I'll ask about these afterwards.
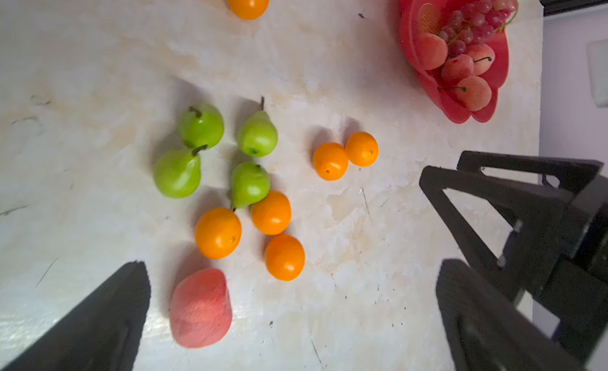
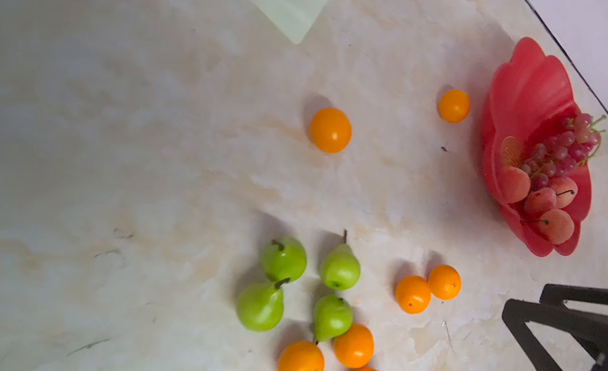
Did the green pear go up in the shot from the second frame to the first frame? Yes
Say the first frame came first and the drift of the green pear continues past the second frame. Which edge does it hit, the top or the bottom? The bottom
